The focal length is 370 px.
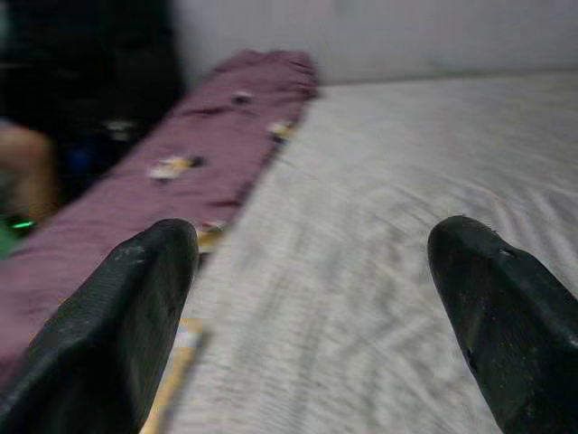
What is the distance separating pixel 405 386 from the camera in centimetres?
39.8

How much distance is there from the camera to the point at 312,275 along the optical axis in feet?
1.838

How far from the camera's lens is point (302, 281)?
0.552 metres

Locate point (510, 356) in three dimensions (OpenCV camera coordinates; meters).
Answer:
(0.042, 0.026, 0.070)

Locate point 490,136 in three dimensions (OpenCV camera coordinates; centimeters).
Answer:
(47.2, -19.3, 86.3)

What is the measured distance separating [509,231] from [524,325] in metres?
0.595

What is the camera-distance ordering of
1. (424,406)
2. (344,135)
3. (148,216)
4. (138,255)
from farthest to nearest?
(344,135) > (148,216) > (424,406) > (138,255)

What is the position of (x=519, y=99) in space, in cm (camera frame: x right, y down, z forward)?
(62.8, -32.3, 100.3)

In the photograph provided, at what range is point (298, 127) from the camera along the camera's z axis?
1.057 meters

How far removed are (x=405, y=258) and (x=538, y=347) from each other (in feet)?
1.701

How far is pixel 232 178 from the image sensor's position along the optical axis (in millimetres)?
816

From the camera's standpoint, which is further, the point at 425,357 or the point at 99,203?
the point at 99,203

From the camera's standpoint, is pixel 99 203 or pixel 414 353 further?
pixel 99 203

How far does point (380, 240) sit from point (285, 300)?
190 mm

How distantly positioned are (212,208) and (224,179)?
0.114 m

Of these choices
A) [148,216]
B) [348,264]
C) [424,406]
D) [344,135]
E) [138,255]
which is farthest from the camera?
[344,135]

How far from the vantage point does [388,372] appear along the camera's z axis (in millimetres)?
414

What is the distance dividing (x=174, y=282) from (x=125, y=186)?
87.0 centimetres

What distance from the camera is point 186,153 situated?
3.133 feet

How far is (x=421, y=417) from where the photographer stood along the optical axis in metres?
0.370

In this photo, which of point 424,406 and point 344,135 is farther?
point 344,135

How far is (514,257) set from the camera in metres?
0.074

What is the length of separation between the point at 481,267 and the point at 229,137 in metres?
0.970
